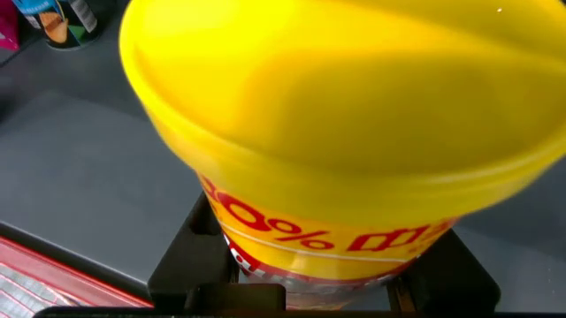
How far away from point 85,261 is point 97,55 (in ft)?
0.816

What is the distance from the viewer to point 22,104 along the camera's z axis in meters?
0.306

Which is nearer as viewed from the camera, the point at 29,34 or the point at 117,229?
the point at 117,229

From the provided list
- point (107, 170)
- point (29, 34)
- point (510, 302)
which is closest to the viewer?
point (510, 302)

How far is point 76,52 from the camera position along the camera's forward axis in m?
0.350

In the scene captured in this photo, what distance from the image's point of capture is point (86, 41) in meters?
0.352

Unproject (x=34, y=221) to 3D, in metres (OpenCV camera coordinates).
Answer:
(-0.201, 0.049, 0.240)

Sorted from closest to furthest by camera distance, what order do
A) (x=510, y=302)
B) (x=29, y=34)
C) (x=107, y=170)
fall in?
(x=510, y=302)
(x=107, y=170)
(x=29, y=34)

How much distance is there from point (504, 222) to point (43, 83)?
0.481 m

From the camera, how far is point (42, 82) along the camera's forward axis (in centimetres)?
32.3

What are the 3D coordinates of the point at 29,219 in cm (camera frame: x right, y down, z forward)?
(-20.6, 4.7, 24.1)

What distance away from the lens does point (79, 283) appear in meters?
0.229

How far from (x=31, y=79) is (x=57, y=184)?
0.497ft

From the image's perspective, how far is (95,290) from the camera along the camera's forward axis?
0.226m

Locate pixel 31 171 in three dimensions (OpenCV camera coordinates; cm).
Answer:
(-22.6, 0.9, 26.4)

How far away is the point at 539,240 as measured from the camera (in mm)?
251

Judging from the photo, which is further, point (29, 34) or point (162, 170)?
point (29, 34)

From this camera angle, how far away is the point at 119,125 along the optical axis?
0.967 feet

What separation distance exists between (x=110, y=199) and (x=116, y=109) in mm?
104

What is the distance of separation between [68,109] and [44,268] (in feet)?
0.525

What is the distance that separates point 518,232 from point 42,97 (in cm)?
47.8

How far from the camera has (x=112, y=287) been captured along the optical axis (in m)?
0.224

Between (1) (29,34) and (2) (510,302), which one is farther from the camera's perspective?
(1) (29,34)
